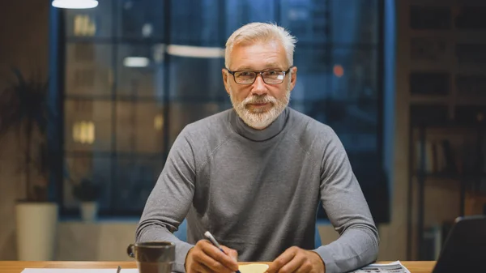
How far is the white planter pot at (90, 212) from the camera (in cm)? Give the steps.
Edges: (89, 201), (89, 221)
Real size ≈ 15.4 cm
Size in pixels = 221 - 201 = 20 px
Focal length ≈ 680 px
Depth = focal length × real size / size in pixels = 680 × 15.4 / 20 = 523.6 cm
